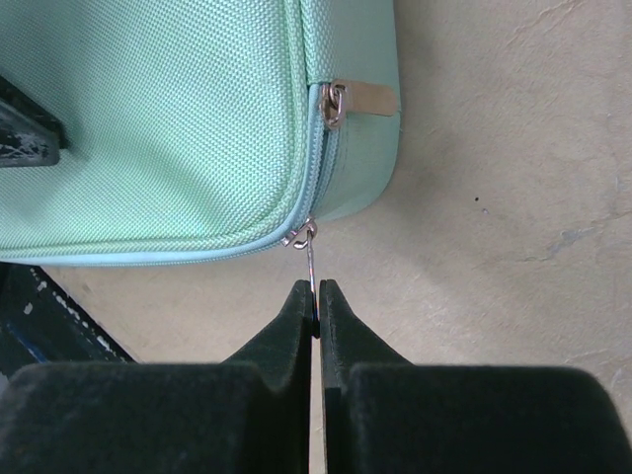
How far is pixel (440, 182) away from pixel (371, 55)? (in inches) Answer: Somewhere around 2.8 in.
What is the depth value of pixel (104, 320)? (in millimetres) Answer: Looks like 320 mm.
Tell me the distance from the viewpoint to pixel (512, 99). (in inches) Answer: The depth is 7.3 in.
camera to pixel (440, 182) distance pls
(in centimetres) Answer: 20.3 cm or so.
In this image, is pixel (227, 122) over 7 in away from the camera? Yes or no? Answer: no
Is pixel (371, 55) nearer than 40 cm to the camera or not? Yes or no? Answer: yes
